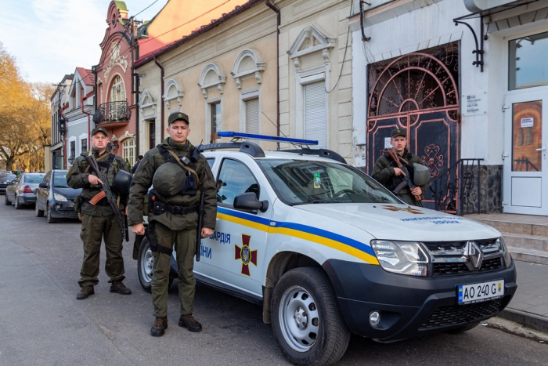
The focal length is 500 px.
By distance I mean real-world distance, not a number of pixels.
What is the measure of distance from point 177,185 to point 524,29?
734 cm

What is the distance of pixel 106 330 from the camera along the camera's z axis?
4793 millimetres

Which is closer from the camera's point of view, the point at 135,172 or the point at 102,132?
the point at 135,172

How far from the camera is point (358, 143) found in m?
11.9

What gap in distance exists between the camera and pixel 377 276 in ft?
11.3

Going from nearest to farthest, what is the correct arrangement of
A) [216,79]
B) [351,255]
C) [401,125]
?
[351,255] < [401,125] < [216,79]

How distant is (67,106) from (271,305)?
127 ft

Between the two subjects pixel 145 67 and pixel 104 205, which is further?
pixel 145 67

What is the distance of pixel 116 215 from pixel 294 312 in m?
2.96

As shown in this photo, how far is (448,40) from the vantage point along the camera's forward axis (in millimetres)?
9781

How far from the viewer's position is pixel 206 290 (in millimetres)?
6285

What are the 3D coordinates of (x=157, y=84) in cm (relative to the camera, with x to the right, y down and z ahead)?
(-520, -441, 2238)

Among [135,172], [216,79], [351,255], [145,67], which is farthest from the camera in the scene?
[145,67]

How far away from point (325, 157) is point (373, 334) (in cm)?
251

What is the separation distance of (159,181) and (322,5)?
32.3 ft

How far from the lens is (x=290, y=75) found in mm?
14141

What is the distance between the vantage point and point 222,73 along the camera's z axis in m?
17.3

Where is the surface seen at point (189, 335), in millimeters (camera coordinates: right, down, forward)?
(-789, 1418, 4648)

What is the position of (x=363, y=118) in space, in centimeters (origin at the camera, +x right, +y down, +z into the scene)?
(212, -152, 1181)

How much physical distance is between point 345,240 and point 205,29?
1574 centimetres

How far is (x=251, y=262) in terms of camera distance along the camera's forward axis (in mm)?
4492

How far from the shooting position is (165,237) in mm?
4727

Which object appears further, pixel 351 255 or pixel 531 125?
pixel 531 125
